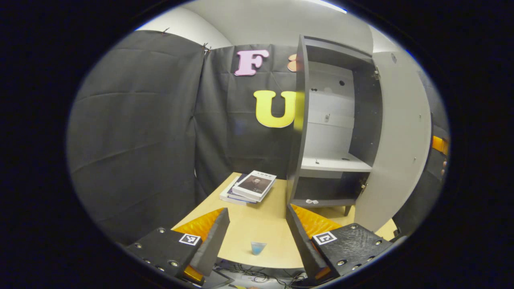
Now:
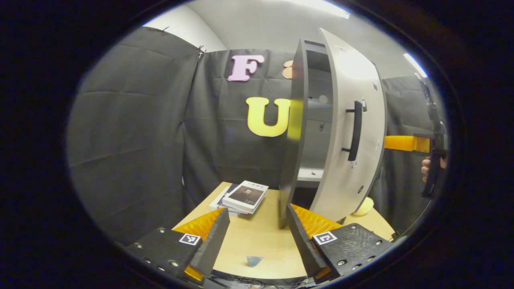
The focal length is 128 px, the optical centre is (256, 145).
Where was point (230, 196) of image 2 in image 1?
[240, 185]
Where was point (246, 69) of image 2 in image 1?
[252, 63]
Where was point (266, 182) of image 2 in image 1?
[274, 171]
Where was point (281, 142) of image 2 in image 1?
[288, 132]
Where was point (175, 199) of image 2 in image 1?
[188, 190]
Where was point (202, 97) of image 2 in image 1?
[211, 92]
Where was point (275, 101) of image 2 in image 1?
[282, 93]
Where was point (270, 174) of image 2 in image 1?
[278, 163]
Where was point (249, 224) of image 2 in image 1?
[257, 212]
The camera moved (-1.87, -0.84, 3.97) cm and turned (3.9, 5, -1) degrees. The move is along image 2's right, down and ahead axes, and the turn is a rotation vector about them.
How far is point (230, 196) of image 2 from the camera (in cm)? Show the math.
Same point in image 1: (240, 185)
Lens distortion: too large to triangulate
Depth ≈ 64.6 cm
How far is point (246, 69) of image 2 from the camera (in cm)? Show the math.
Same point in image 1: (252, 63)
Lens distortion: too large to triangulate
Depth ≈ 94.2 cm
